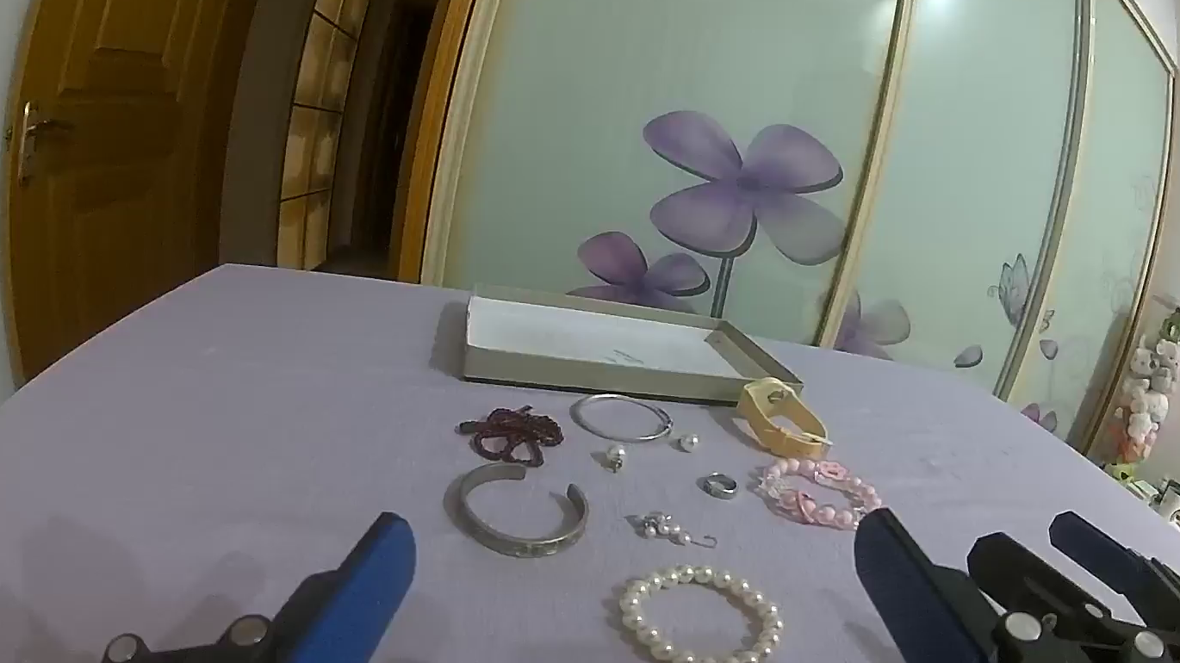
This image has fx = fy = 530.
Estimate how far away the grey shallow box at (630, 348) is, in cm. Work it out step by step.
True size ≈ 31.4 cm
Edge pixels: (465, 331), (782, 364)
Size in the image = √((782 − 465)² + (364 − 331)²) = 319 px
Depth = focal length × true size / size in the image = 530 × 31.4 / 319 = 52.2 cm
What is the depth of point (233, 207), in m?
1.63
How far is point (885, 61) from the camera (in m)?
0.91
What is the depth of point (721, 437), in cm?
39.5
